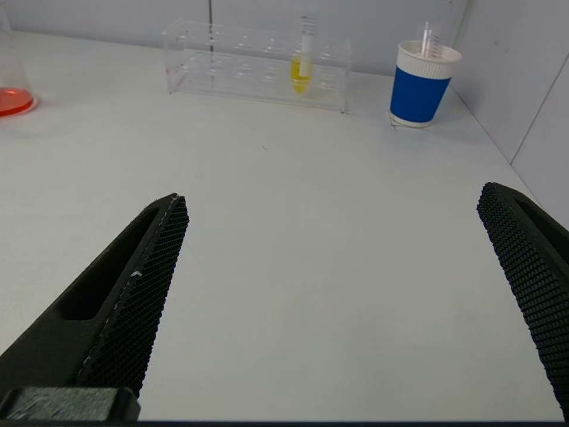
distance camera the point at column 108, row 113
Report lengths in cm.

45.4 cm

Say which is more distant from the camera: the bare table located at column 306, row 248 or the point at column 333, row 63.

The point at column 333, row 63

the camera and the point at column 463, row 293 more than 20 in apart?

No

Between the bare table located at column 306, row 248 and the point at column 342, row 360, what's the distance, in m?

0.098 m

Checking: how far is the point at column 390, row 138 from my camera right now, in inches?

18.7 in

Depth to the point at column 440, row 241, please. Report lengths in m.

0.327 m

